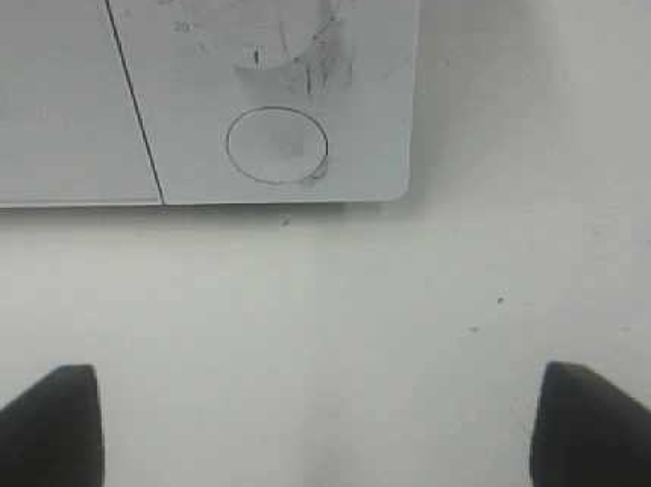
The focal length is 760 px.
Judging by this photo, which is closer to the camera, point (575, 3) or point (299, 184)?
point (299, 184)

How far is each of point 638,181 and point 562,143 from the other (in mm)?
35

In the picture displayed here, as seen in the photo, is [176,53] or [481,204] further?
[481,204]

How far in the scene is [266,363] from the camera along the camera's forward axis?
255mm

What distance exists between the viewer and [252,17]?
0.687ft

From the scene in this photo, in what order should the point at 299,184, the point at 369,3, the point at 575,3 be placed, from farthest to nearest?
the point at 575,3 > the point at 299,184 > the point at 369,3

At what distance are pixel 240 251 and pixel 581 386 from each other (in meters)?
0.196

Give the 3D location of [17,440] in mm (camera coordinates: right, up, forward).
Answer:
(-37, -23, 91)

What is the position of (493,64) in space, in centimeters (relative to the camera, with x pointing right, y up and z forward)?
(8.2, 8.8, 37.0)

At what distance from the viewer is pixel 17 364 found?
259 mm

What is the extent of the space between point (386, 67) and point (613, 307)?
115 mm

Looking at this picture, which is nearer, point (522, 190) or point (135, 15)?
point (135, 15)

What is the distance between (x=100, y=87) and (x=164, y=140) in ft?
0.091

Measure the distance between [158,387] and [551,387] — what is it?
0.539 feet

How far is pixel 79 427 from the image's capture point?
0.109m

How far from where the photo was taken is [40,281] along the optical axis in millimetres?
283

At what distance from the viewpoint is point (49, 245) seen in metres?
0.296

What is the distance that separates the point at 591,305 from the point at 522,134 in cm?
9.6

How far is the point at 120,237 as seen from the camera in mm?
298

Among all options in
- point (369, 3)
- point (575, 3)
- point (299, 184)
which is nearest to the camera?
point (369, 3)

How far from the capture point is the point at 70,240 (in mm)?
297

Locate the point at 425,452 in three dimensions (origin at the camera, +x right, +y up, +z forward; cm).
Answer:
(3.0, -6.3, 23.1)

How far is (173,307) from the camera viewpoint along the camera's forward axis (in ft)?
0.896
